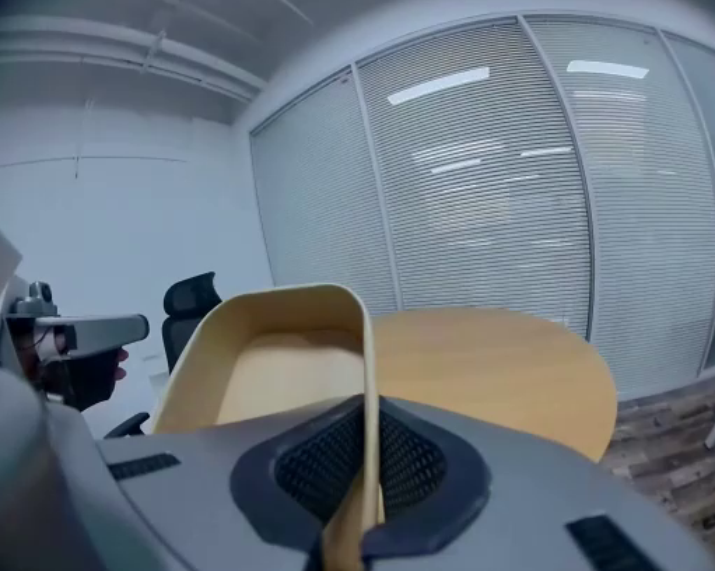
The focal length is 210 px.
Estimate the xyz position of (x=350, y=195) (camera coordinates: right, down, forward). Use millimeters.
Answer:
(-49, -567, 1279)

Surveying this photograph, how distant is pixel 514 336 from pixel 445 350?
0.24 m

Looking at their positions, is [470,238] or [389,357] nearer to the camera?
[389,357]

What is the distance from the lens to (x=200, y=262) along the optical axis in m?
1.45

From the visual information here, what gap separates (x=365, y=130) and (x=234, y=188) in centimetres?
126.9

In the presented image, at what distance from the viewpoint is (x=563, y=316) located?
81.4cm

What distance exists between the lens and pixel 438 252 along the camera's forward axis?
43.06 inches

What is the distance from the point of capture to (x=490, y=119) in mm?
802

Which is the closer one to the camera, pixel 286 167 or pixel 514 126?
pixel 514 126

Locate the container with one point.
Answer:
(284,368)

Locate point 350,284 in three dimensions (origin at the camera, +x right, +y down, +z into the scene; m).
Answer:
(-0.047, -0.005, 1.408)

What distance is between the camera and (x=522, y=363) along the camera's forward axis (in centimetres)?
42.4

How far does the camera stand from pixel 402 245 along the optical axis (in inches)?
46.70

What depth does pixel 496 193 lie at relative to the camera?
0.89 meters

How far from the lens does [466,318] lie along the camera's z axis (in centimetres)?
81.3

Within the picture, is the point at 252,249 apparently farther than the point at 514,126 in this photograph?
Yes

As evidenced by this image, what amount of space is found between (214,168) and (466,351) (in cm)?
226.1

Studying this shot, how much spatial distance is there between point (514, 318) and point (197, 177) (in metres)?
2.36
